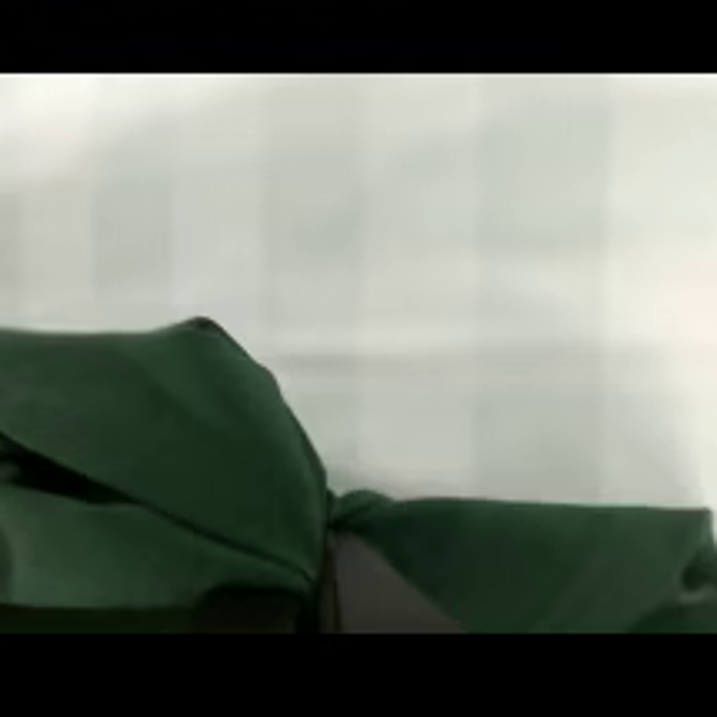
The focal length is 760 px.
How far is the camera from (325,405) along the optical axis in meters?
0.281

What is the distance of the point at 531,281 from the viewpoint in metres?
0.255

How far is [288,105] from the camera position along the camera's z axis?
0.289m

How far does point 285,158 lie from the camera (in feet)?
0.949

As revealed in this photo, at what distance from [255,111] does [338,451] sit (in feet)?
0.437

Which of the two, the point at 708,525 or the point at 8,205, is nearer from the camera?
the point at 708,525

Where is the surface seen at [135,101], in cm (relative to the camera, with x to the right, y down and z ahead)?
(-9.2, -10.6, 31.4)

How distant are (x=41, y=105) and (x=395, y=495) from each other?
229 millimetres

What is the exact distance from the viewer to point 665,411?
9.41 inches

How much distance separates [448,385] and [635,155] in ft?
0.300

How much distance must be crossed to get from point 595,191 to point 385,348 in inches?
3.32

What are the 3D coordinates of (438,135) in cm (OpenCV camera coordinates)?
(2.7, -7.6, 26.8)

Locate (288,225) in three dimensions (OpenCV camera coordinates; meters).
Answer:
(-0.026, -0.050, 0.288)

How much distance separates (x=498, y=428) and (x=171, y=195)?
15.9 centimetres

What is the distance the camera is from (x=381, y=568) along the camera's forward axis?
161 mm

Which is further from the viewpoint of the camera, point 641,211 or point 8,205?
point 8,205

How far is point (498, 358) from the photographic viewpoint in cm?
25.9

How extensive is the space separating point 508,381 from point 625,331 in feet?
0.127

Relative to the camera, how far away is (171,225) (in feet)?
1.009

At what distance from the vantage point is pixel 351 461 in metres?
0.276
